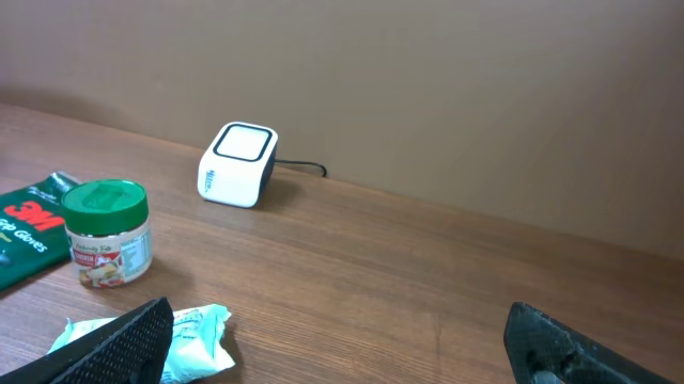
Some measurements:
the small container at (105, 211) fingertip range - 28 centimeters
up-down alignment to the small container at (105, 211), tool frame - down: 7 centimeters
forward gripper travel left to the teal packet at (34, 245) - 21 centimeters
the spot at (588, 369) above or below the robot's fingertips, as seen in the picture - below
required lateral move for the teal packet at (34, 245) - left
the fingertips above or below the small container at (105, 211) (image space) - below
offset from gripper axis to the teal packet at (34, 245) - left: 30 centimeters; down: 12 centimeters
